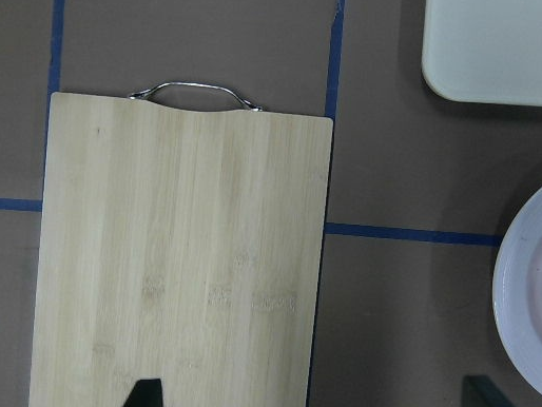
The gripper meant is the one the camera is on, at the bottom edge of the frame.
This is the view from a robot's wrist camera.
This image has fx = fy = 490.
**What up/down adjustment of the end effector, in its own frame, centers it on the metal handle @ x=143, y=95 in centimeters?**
A correction of 13.2 centimetres up.

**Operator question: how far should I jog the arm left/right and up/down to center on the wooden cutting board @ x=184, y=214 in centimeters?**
Roughly 8.6 centimetres left and 3.1 centimetres up.

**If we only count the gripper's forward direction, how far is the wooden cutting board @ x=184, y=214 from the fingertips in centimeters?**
Close to 26.1 centimetres.

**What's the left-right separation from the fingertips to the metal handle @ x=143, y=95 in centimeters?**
Best guess: 12.0 centimetres left.

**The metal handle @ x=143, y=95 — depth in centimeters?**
It's roughly 41.7 centimetres from the lens.

